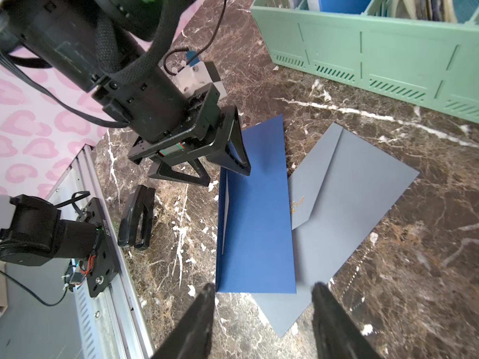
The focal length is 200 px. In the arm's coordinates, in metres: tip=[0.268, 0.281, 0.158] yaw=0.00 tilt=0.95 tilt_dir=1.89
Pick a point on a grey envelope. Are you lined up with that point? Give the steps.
Grey envelope: pixel (357, 186)
Going straight down, the gripper lands at: (319, 285)
Error right in the image ≈ 0.054 m
Error up in the image ≈ 0.096 m
Image right, in the arm's axes = (cos(yaw), sin(yaw)) = (cos(0.00), sin(0.00)) = (1.000, 0.000)
Image up, in the arm's axes = (-sin(yaw), cos(yaw)) = (0.000, 1.000)
Move = error right × image right + error up × image up = 0.054 × (1.000, 0.000) + 0.096 × (0.000, 1.000) = (0.054, 0.096) m
Goal = tip + move = (0.268, 0.281) + (0.054, 0.096) = (0.322, 0.377) m
Distance to move = √(0.054² + 0.096²) = 0.110 m
Lined up (within 0.02 m)? 0.110 ≥ 0.02, so no
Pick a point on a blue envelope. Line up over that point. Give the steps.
Blue envelope: pixel (257, 223)
Going straight down, the gripper lands at: (319, 285)
Error right in the image ≈ -0.071 m
Error up in the image ≈ 0.067 m
Image right, in the arm's axes = (cos(yaw), sin(yaw)) = (cos(0.00), sin(0.00)) = (1.000, 0.000)
Image up, in the arm's axes = (-sin(yaw), cos(yaw)) = (0.000, 1.000)
Move = error right × image right + error up × image up = -0.071 × (1.000, 0.000) + 0.067 × (0.000, 1.000) = (-0.071, 0.067) m
Goal = tip + move = (0.268, 0.281) + (-0.071, 0.067) = (0.197, 0.348) m
Distance to move = √((-0.071)² + 0.067²) = 0.098 m
Lined up to begin with (within 0.02 m)? 0.098 ≥ 0.02, so no
